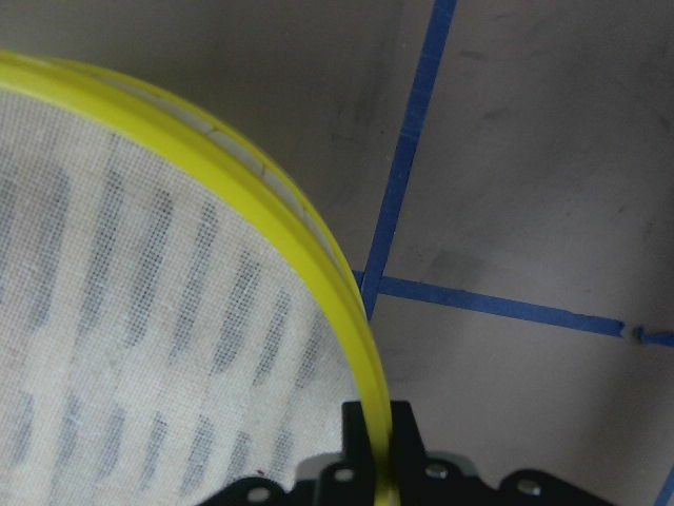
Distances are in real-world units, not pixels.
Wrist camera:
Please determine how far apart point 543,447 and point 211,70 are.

28.9 cm

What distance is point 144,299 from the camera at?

14.6 cm

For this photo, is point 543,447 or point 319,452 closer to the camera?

Point 319,452

